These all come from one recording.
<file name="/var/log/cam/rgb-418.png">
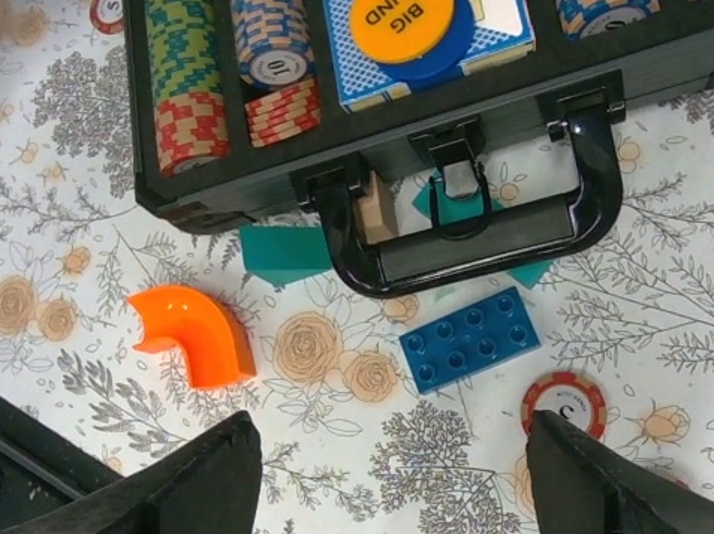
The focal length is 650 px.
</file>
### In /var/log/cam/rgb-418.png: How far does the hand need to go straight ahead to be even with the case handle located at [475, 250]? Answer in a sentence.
Along the gripper's pointing direction, the case handle located at [475, 250] lies ahead of the fingertips by 14.0 centimetres.

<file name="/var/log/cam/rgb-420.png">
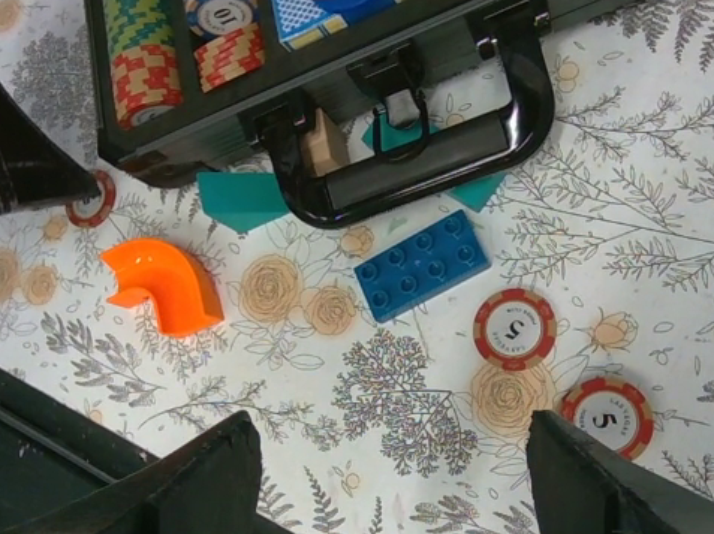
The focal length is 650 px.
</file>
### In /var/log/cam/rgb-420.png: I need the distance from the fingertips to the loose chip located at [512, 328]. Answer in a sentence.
The gap from the gripper tips to the loose chip located at [512, 328] is around 17.3 centimetres.

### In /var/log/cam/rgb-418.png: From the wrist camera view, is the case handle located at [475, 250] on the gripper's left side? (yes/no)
no

